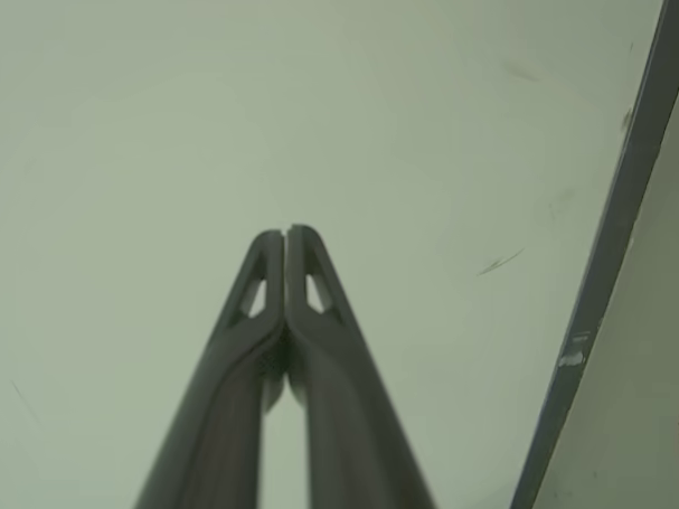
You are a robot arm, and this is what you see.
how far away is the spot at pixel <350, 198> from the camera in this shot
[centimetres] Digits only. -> 61.2
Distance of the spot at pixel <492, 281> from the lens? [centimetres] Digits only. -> 73.4
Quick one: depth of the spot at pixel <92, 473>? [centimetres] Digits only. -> 81.7
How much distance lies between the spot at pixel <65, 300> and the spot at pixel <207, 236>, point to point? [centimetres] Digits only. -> 18.7
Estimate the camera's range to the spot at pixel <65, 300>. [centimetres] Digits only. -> 61.2
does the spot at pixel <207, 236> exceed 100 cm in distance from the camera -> No
